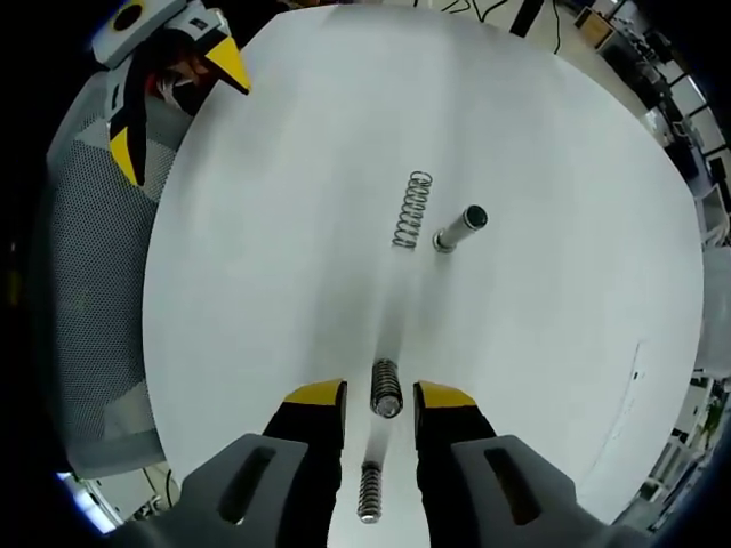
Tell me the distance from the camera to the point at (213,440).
roughly 151 mm
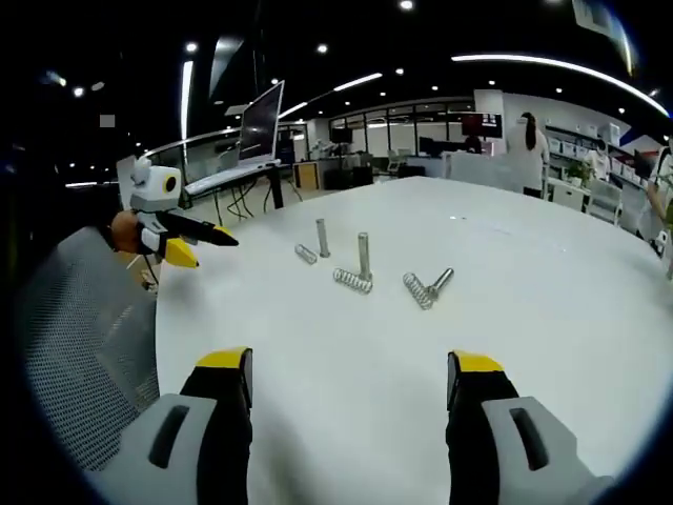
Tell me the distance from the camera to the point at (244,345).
roughly 185 mm
